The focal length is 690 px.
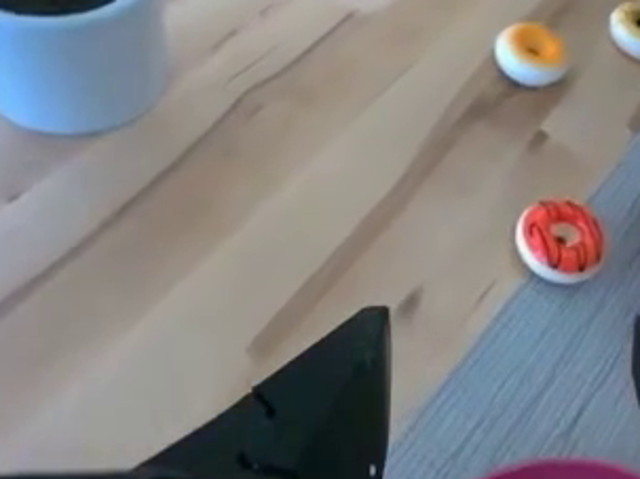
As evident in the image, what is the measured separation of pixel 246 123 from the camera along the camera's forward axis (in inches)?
17.61

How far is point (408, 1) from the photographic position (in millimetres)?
554

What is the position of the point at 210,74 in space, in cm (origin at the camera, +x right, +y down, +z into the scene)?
(-6.9, -10.8, 46.6)

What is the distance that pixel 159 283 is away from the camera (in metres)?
0.374

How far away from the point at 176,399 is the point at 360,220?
0.146m

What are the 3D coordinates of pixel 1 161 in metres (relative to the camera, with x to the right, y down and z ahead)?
(-0.166, -0.042, 0.403)

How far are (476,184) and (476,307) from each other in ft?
0.315

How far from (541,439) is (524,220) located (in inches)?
5.18

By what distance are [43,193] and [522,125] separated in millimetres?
314

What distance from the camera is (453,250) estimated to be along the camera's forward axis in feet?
1.362

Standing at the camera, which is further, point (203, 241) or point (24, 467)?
point (203, 241)

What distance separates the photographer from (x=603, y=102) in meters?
0.520

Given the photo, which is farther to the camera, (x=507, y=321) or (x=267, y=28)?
(x=267, y=28)

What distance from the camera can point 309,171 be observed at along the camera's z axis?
17.04 inches

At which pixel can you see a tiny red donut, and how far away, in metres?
(560, 241), 0.399 metres

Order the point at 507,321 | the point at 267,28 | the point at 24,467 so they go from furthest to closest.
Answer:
the point at 267,28
the point at 507,321
the point at 24,467

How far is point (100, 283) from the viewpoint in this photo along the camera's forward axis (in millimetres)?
370

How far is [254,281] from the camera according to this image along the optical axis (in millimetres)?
383
